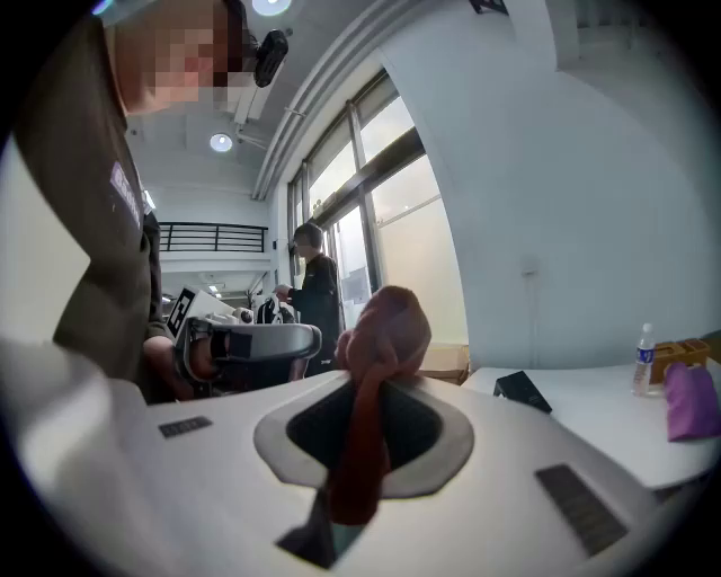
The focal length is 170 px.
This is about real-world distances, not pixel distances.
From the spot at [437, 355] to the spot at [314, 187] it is three hundred fifty centimetres.
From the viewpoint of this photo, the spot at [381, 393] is nine centimetres away.
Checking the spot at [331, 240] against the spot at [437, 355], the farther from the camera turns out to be the spot at [331, 240].
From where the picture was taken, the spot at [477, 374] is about sixty-eight centimetres away.
